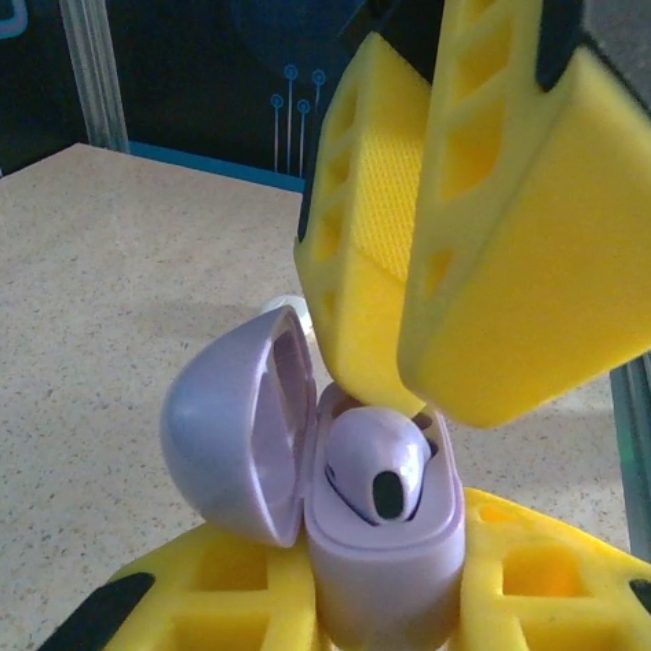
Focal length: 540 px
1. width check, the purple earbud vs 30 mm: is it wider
no
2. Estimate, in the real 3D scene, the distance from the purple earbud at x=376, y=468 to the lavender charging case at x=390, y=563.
10 mm
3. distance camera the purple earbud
61 mm
